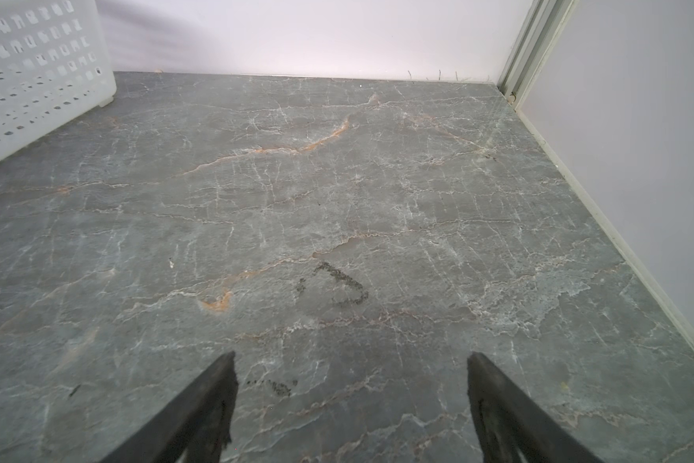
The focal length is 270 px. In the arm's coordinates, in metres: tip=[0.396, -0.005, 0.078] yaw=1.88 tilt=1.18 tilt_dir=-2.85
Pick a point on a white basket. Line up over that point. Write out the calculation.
White basket: at (41, 74)
Where the gripper would land: (345, 401)
Offset right in the picture ≈ -0.269 m
Offset up in the picture ≈ 0.220 m
Picture right, in the arm's axes = (cos(yaw), sin(yaw)) = (cos(1.88), sin(1.88)) = (-0.304, 0.953)
Picture up, in the arm's axes = (-sin(yaw), cos(yaw)) = (-0.953, -0.304)
Move = offset right × picture right + offset up × picture up = -0.269 × (-0.304, 0.953) + 0.220 × (-0.953, -0.304) = (-0.128, -0.323) m
New position = tip + move = (0.396, -0.005) + (-0.128, -0.323) = (0.268, -0.328) m
Distance to move = √((-0.128)² + (-0.323)²) = 0.347 m
Already lined up (within 0.02 m)? 0.347 ≥ 0.02, so no
